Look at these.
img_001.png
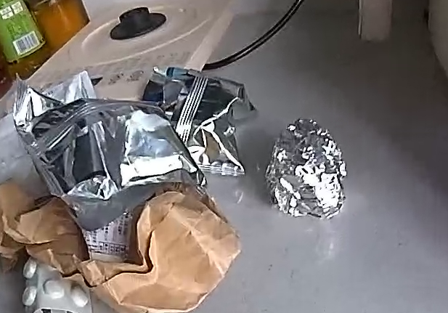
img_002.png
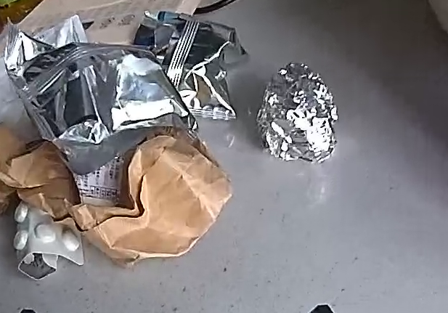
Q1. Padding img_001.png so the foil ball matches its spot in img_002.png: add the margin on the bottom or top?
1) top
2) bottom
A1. 2) bottom

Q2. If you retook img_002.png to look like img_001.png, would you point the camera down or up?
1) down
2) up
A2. 2) up

